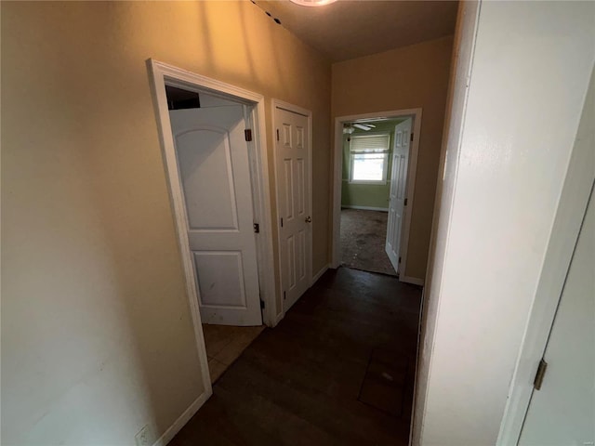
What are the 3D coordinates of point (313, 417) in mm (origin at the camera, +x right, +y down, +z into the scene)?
(99, 1184, 1421)

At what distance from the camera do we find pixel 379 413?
144 cm

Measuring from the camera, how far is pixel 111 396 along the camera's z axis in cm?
104

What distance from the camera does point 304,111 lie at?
7.42 feet

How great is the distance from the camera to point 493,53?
17.6 inches

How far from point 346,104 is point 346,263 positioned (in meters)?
2.16

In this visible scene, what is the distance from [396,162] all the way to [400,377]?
262 cm

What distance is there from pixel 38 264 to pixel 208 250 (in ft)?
4.06

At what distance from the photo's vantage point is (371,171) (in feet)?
23.0

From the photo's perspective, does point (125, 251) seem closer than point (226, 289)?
Yes

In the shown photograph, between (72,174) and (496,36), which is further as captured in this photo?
(72,174)

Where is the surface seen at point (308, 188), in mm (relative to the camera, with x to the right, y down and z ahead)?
(116, -379, 2543)

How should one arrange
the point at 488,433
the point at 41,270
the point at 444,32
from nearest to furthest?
the point at 488,433
the point at 41,270
the point at 444,32

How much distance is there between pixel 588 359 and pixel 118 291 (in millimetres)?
1449

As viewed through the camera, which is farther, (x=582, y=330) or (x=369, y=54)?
(x=369, y=54)

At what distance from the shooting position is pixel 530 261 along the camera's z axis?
0.50 meters

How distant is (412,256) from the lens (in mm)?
2850

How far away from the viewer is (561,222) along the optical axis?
1.49 feet

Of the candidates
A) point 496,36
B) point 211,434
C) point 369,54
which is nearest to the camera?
point 496,36

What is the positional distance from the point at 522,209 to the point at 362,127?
20.7 feet

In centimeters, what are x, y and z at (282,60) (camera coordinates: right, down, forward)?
(-12, -132, 190)

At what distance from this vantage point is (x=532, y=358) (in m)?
0.53

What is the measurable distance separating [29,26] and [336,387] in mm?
2234
